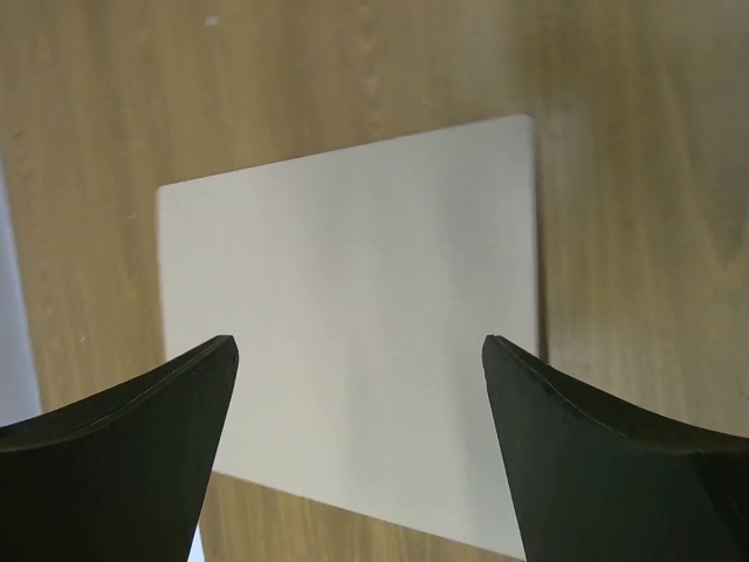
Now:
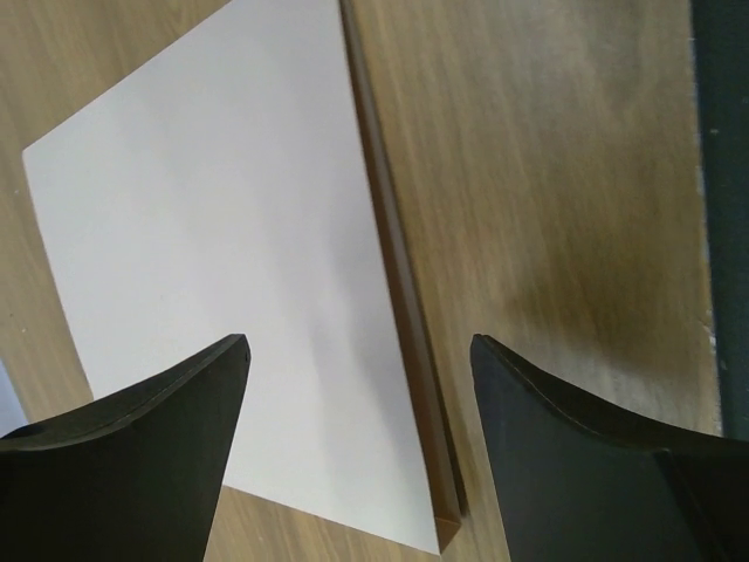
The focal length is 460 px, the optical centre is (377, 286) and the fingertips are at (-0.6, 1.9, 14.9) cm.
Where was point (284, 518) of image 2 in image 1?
[359, 528]
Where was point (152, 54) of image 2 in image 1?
[340, 146]
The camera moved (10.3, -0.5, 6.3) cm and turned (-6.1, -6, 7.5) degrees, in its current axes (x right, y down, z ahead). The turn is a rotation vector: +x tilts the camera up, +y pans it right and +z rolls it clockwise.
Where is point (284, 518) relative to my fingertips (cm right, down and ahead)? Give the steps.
In image 1: (359, 528)
Lens distortion: small
With the camera's turn undone = (359, 528) rotated by (6.1, 6, -7.5) degrees = (434, 467)
Disparity in x = 434 − 284 = 150 px
Pixels from centre = 434 − 377 = 57 px
Depth = (focal length × move right − pixels from centre × move ahead) / disparity = (460 × 10.3 − 57 × 6.3) / 150 = (4738 − 359.1) / 150 = 4378.9 / 150 = 29.2 cm
Right of the camera = (x − centre x) × depth / focal length = (284 − 377) × 29.2 / 460 = -5.9 cm
Down from the camera = (y − centre y) × depth / focal length = (518 − 286) × 29.2 / 460 = 14.7 cm
Offset = (right, down, depth) − fingertips = (-5.9, 14.7, 29.2) − (-0.6, 1.9, 14.9) = (-5.3, 12.8, 14.3) cm
Between the fingers? no
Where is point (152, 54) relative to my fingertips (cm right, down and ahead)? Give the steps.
In image 1: (340, 146)
Lens distortion: small
With the camera's turn undone = (340, 146) rotated by (6.1, 6, -7.5) degrees = (366, 95)
Disparity in x = 366 − 152 = 214 px
Pixels from centre = 366 − 377 = -11 px
Depth = (focal length × move right − pixels from centre × move ahead) / disparity = (460 × 10.3 − (-11) × 6.3) / 214 = (4738 − (-69.3)) / 214 = 4807.3 / 214 = 22.5 cm
Right of the camera ≈ -11.2 cm
Down from the camera ≈ -11.5 cm
Offset = (right, down, depth) − fingertips = (-11.2, -11.5, 22.5) − (-0.6, 1.9, 14.9) = (-10.6, -13.4, 7.6) cm
Between the fingers? no
